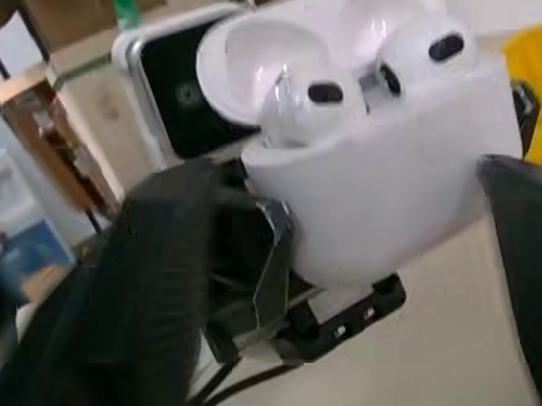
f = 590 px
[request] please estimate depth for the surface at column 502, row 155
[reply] 3.9 in or so.
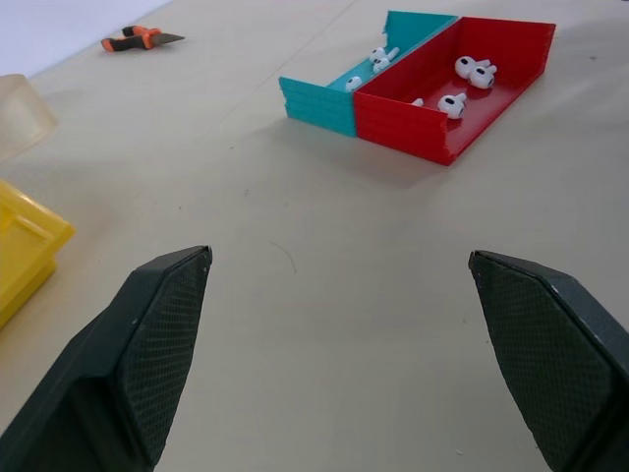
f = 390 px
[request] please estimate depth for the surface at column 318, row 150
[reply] 12.3 in or so.
